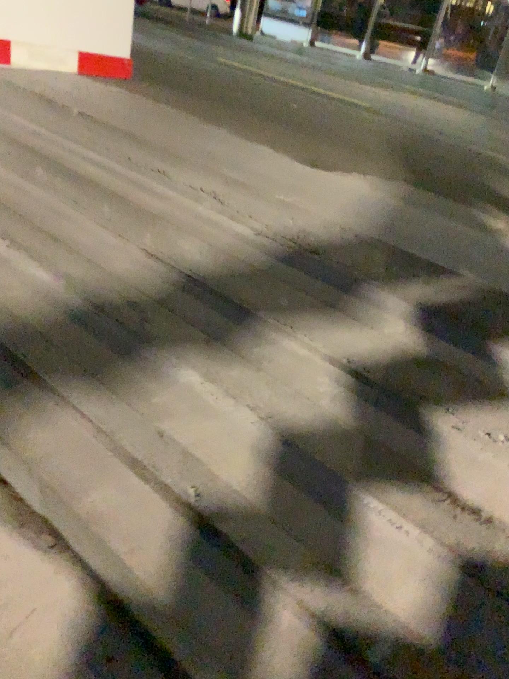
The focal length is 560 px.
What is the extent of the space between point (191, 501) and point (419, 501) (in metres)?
0.62

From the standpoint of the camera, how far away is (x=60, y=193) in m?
2.57

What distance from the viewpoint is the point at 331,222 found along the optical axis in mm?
2125

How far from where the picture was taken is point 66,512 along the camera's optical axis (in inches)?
61.5

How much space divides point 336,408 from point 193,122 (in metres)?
2.28

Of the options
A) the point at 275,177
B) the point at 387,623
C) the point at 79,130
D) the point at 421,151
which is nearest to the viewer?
the point at 387,623

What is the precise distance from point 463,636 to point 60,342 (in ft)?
5.01

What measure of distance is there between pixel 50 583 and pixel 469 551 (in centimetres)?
110

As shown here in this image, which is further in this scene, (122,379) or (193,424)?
(122,379)

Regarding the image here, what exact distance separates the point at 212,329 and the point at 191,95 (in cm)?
332

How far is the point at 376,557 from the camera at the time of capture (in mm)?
1378

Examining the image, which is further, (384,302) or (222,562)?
(384,302)

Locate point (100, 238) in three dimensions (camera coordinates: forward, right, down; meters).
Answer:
(2.31, -0.63, -0.39)

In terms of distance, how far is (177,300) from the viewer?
2.01 metres

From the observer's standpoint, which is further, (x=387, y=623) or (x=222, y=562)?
(x=222, y=562)

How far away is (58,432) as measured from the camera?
1.77 meters

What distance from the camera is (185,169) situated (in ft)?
8.09

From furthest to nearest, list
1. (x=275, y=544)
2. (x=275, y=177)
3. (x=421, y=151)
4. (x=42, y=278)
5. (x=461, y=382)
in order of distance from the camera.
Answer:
(x=421, y=151) → (x=275, y=177) → (x=42, y=278) → (x=461, y=382) → (x=275, y=544)

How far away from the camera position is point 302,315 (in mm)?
1883

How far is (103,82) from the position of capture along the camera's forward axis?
4012 millimetres

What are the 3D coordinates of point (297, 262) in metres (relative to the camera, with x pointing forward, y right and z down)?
(2.10, 0.16, -0.26)

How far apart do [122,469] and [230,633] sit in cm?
58

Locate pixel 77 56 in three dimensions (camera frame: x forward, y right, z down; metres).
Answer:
(3.91, -1.24, -1.93)
